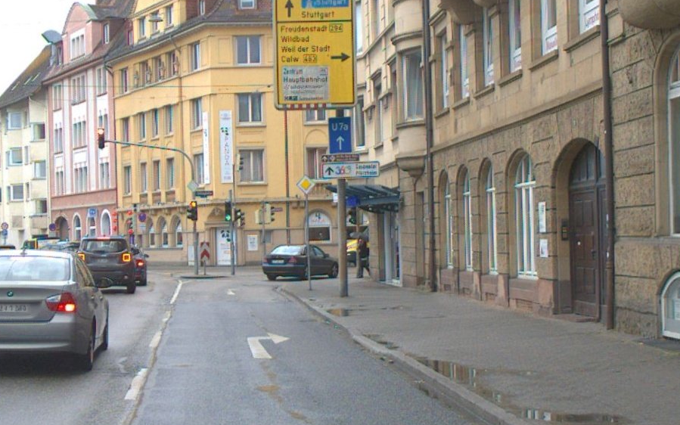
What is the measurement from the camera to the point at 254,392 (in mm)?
12515

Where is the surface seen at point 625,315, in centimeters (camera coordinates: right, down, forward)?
(406, 140, 1769)

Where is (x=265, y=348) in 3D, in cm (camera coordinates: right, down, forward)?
(-107, 184, 1728)

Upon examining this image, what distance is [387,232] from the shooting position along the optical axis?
136 ft

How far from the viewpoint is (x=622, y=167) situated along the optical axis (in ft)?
58.4

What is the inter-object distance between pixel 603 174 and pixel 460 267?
9.80m

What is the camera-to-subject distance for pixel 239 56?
72.2m

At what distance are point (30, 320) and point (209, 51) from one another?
59762 millimetres

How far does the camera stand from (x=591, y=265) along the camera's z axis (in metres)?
20.6

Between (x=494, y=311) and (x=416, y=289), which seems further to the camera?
(x=416, y=289)

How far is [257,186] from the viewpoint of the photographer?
7202 centimetres

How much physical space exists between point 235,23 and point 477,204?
152 feet

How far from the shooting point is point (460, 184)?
2908 cm

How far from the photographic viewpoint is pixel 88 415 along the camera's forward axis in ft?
35.1

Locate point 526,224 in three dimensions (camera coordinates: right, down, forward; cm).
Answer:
(362, 22, 2419)

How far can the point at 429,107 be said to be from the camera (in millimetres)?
32337

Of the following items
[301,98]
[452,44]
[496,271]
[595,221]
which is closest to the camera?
[595,221]

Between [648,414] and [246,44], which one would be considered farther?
[246,44]

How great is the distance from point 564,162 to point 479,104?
6028 millimetres

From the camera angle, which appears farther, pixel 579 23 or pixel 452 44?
pixel 452 44

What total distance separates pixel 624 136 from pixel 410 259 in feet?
61.0

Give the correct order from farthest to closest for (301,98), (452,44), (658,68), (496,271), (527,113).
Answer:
1. (301,98)
2. (452,44)
3. (496,271)
4. (527,113)
5. (658,68)

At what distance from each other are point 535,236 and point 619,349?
7.95 metres
